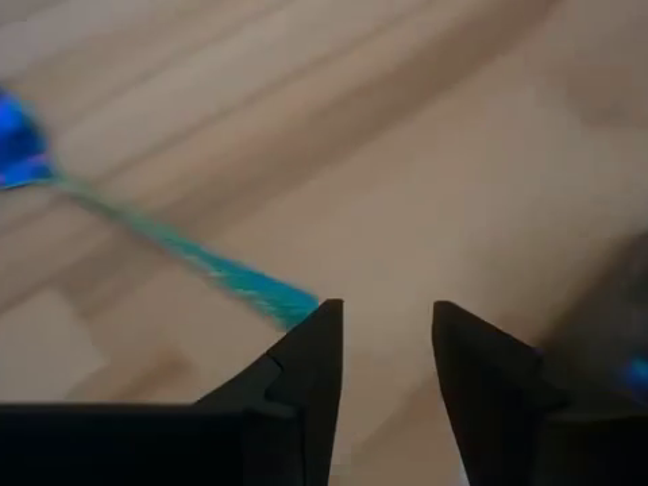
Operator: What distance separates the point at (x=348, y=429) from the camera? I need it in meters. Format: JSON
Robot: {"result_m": 0.191}
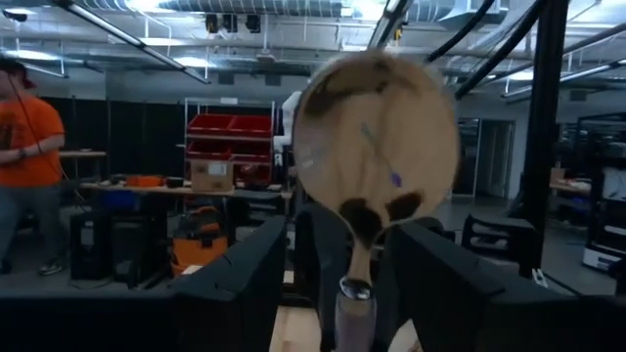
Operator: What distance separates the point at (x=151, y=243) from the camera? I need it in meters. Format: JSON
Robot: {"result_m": 2.638}
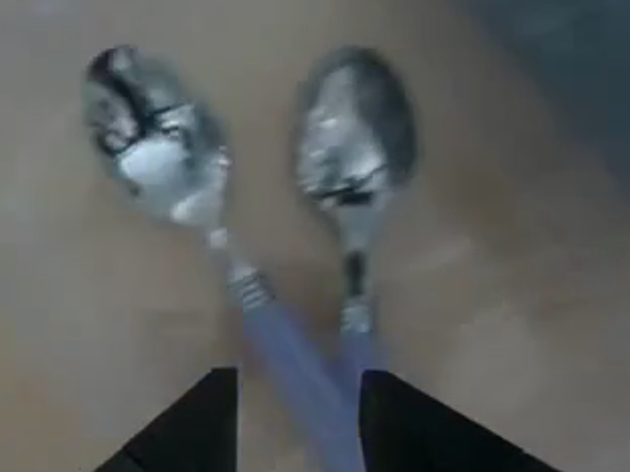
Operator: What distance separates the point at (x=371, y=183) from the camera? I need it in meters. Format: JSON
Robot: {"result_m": 0.196}
